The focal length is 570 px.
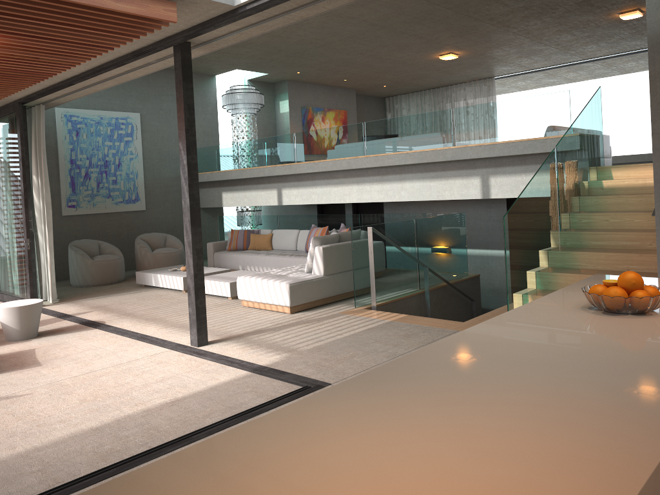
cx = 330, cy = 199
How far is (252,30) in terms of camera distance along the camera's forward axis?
5248 millimetres

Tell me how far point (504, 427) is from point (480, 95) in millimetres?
15555

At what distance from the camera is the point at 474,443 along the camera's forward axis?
119 centimetres

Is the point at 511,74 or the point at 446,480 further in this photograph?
the point at 511,74

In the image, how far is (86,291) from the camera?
30.6 feet

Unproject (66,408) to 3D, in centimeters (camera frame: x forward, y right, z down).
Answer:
(409, -189, 150)

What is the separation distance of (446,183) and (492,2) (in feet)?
10.1

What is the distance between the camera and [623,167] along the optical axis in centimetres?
687

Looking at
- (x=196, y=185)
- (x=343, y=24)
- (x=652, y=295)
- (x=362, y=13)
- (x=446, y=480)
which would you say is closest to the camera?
(x=446, y=480)

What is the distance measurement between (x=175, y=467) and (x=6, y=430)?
3308mm

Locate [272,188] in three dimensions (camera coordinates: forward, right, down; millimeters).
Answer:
(11223, -1124, -220)

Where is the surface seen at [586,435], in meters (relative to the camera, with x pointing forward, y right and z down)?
(1.20, 0.54, 0.50)

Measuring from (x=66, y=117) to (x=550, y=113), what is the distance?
867 cm

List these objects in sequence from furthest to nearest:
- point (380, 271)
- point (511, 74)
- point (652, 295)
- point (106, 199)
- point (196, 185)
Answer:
point (511, 74) > point (106, 199) > point (380, 271) > point (196, 185) > point (652, 295)

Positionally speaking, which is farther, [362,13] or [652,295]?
[362,13]

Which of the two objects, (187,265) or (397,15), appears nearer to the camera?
(187,265)

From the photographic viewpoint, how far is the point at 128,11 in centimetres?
397

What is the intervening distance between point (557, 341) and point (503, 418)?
697mm

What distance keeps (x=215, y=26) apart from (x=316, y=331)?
3.12 m

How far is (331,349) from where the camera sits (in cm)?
516

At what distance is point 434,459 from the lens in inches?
44.5

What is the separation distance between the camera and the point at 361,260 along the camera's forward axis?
23.0 ft

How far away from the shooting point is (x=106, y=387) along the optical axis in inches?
178
